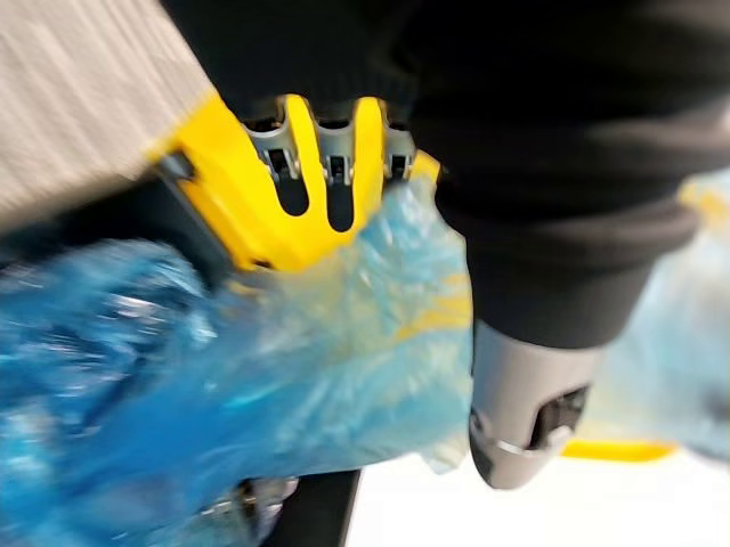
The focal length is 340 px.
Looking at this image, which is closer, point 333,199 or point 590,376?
point 590,376

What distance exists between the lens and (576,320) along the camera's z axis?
6.9 centimetres

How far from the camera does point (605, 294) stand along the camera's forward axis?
0.064m

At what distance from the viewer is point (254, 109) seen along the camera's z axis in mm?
79

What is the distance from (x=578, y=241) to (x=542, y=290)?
0.043ft

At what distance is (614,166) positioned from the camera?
0.047 m

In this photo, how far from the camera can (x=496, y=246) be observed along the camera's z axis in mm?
64

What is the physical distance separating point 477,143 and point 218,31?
0.153 feet

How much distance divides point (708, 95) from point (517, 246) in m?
0.030

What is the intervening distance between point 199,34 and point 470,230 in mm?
58

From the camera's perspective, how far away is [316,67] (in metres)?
0.061

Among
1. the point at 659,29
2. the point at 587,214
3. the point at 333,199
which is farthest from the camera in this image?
the point at 333,199

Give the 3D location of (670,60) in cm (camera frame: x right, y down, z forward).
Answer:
(3.2, -2.4, 3.7)

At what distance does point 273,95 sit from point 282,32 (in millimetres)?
17

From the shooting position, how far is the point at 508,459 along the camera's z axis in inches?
4.23

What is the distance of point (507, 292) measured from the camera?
0.231 feet

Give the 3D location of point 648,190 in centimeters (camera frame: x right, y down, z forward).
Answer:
(4.1, -1.4, 5.2)

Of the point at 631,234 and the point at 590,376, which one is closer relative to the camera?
the point at 631,234

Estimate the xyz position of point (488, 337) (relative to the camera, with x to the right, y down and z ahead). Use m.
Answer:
(0.028, 0.013, 0.084)

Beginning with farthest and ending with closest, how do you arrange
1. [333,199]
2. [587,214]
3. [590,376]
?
[333,199]
[590,376]
[587,214]

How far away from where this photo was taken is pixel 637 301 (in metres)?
0.069

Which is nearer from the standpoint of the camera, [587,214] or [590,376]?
[587,214]

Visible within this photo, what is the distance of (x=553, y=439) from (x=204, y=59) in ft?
0.408
